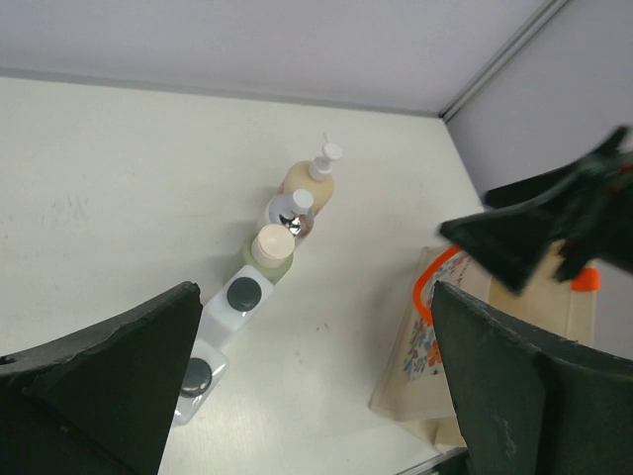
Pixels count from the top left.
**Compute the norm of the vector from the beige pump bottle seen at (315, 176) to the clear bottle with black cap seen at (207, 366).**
approx 31.1 centimetres

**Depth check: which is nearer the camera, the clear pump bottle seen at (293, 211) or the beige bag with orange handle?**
I'd say the clear pump bottle.

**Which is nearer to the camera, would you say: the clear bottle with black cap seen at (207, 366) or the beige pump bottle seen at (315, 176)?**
Pretty sure it's the clear bottle with black cap.

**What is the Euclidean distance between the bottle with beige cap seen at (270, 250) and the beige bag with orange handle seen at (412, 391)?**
Estimated: 33.4 centimetres.

